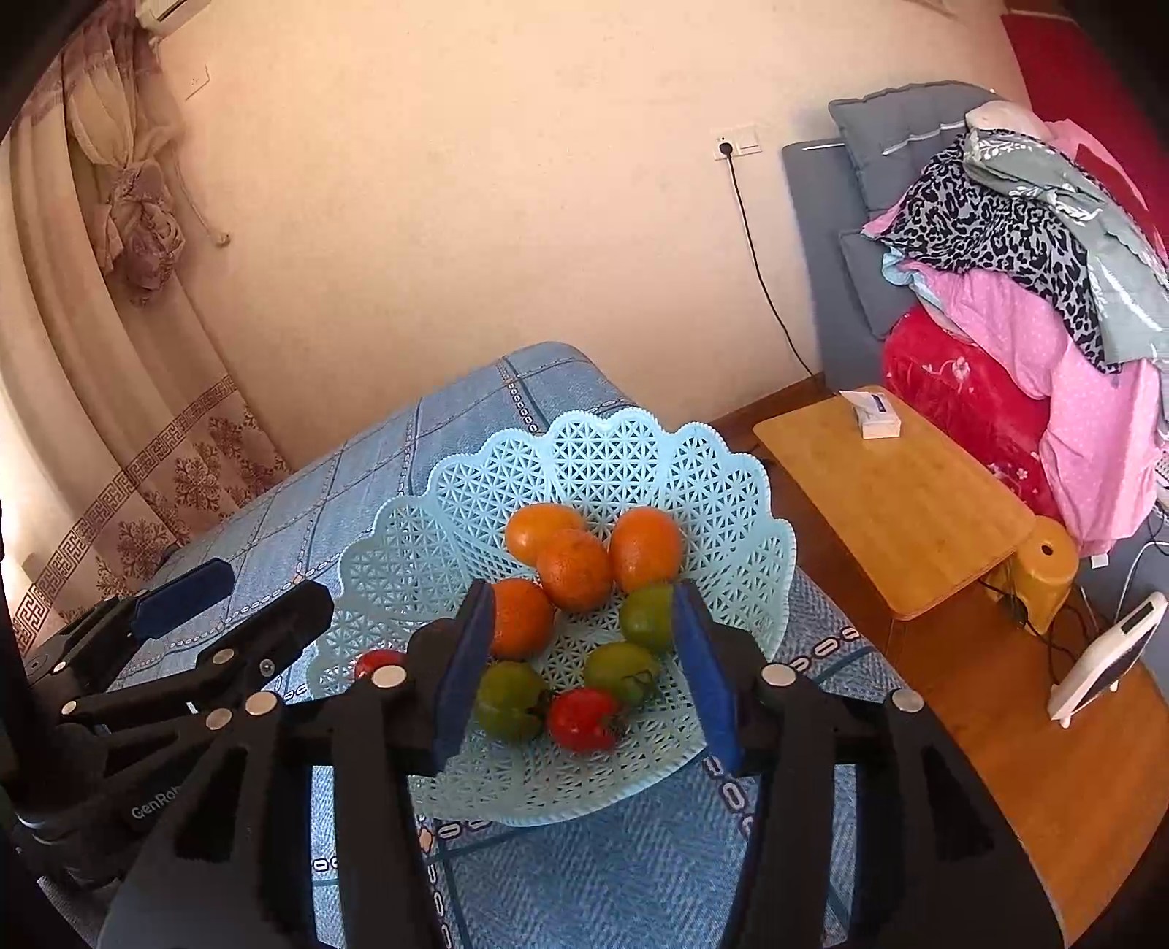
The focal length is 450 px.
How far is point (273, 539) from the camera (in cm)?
41.4
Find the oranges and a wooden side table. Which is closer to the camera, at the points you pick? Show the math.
Oranges: at (574, 566), depth ~ 19.1 cm
Wooden side table: at (899, 512), depth ~ 64.9 cm
Depths: 19.1 < 64.9
Closer to the camera: oranges
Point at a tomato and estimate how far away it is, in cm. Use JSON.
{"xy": [585, 720], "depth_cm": 13.8}
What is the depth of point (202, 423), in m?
0.879
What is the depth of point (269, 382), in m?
1.011
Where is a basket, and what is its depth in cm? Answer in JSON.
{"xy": [410, 563], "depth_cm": 23.9}
